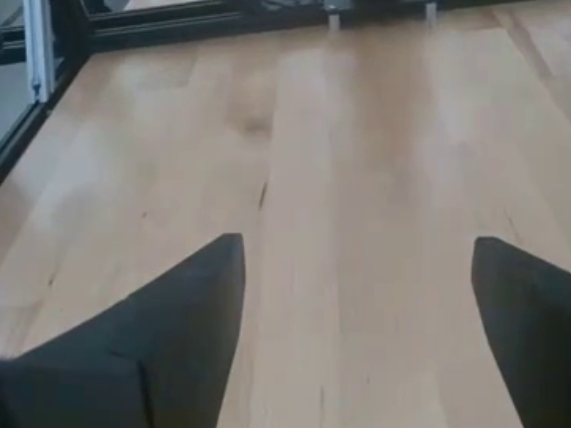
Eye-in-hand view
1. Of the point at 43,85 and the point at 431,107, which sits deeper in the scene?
The point at 43,85.
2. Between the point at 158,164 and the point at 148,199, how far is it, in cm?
Around 4.3 centimetres.
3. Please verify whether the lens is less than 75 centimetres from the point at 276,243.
Yep.
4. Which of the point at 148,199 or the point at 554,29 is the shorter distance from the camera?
The point at 148,199.
